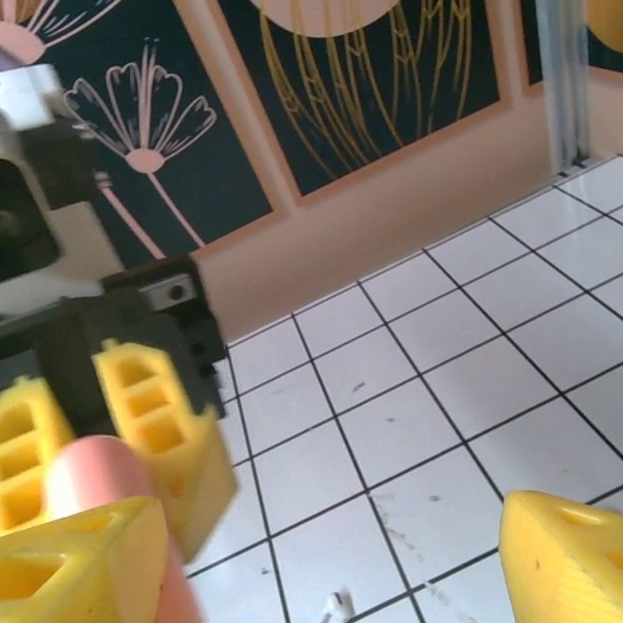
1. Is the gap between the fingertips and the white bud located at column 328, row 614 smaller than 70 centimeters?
yes
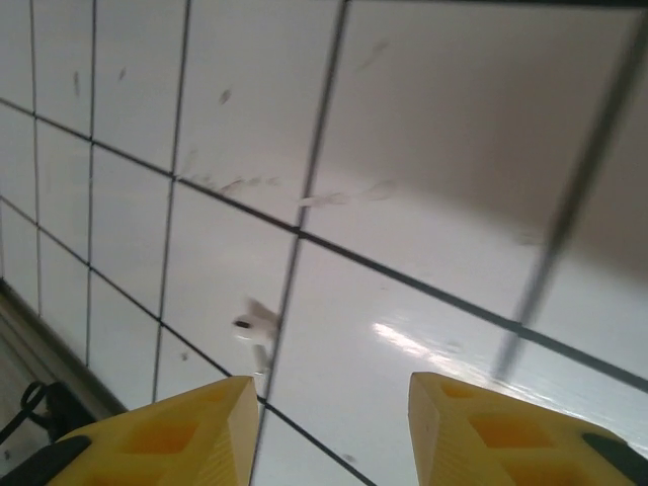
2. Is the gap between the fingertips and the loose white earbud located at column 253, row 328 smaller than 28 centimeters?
yes
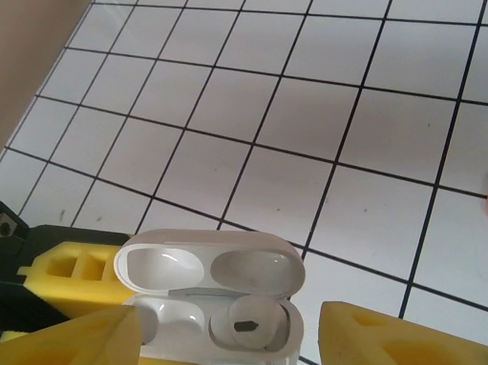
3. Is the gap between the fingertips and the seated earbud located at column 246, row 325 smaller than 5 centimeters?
yes
